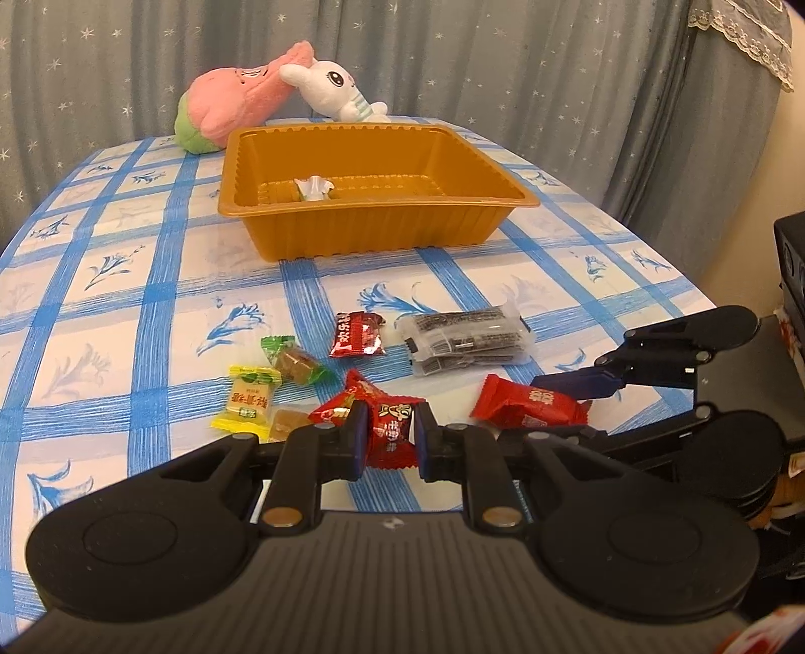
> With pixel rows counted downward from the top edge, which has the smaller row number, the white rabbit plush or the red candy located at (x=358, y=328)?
the white rabbit plush
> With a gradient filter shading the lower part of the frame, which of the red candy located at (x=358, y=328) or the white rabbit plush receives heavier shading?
the red candy
